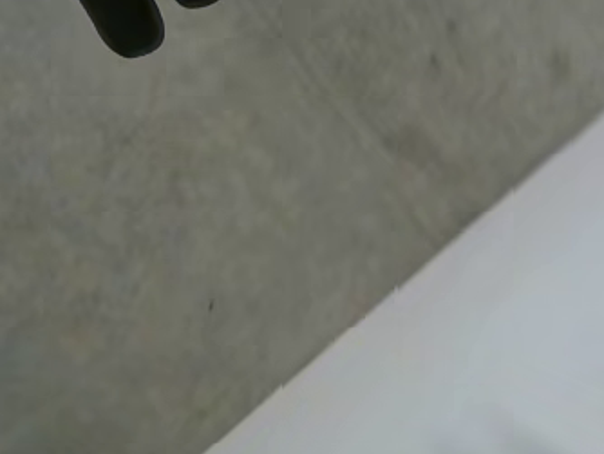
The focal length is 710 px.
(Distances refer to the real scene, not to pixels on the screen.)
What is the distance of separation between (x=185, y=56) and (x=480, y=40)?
0.285 m

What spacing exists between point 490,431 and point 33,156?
0.442 meters

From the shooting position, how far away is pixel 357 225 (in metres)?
0.679

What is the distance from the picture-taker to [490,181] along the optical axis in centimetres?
69.9

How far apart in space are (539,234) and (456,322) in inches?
4.18

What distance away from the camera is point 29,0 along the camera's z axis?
2.016 feet

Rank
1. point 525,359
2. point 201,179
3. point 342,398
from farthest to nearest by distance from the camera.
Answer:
point 201,179 → point 342,398 → point 525,359

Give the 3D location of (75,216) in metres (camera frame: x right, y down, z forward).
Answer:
(-0.191, -0.010, 0.636)

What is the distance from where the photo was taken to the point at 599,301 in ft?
1.341

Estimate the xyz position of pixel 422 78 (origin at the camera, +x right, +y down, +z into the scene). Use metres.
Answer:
(0.117, -0.145, 0.678)

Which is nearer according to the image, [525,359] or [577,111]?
[525,359]

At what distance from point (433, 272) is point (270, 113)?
211 millimetres

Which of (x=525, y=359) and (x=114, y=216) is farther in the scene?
(x=114, y=216)

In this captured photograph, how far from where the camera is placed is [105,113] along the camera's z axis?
63.2 cm

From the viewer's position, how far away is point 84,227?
638 millimetres

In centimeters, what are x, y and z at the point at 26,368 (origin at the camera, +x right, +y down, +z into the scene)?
(-23.0, 11.8, 64.1)

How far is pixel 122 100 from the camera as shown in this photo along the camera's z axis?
24.95 inches

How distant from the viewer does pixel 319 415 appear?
559 mm

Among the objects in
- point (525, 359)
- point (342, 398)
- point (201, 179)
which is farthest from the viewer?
point (201, 179)

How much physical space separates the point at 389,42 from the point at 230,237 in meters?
0.238

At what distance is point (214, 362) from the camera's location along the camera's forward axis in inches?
26.29

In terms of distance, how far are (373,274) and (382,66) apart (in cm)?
20.0
